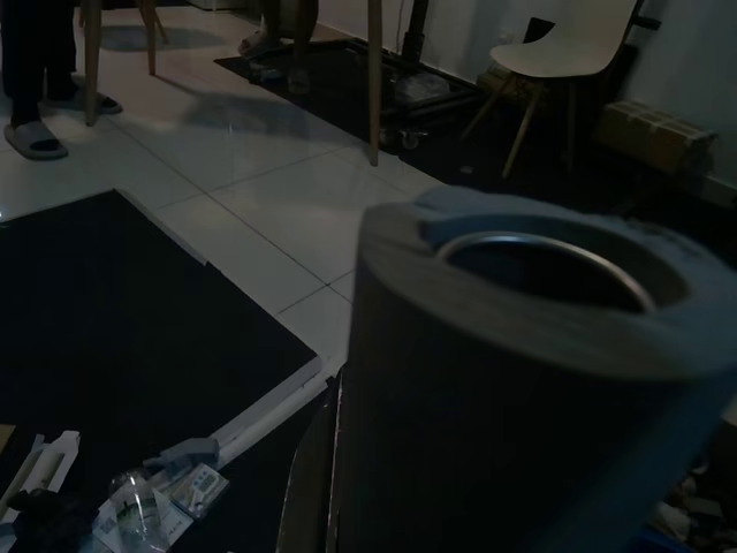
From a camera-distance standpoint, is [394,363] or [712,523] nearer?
[394,363]

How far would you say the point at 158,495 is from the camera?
0.683 meters

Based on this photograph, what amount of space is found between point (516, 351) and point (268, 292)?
1065 mm

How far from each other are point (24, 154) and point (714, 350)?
172.6cm

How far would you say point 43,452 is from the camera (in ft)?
2.319

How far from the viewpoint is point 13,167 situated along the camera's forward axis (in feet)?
4.350

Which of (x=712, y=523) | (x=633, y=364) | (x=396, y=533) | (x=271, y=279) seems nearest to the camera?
(x=633, y=364)

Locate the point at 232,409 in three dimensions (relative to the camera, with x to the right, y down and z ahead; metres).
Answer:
(-0.247, 0.239, 0.832)

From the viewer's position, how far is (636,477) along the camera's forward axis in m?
0.073

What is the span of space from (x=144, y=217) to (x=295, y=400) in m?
0.705

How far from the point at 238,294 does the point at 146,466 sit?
1.424 ft

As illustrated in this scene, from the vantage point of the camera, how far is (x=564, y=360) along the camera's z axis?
0.065 metres

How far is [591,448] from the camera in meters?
0.069

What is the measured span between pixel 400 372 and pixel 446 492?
0.023 metres

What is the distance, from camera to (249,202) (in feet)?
4.525

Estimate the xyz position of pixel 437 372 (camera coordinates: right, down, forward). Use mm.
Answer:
(10, 14, 69)

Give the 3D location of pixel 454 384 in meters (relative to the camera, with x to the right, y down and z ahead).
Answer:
(0.012, 0.016, 0.069)

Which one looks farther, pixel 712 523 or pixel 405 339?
pixel 712 523

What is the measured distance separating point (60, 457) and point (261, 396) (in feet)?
1.035

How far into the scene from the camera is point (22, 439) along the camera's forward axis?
73.4 centimetres

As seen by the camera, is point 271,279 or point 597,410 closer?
point 597,410

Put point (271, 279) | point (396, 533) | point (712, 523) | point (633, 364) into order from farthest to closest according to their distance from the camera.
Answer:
point (271, 279), point (712, 523), point (396, 533), point (633, 364)

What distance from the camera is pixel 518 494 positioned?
0.246 ft
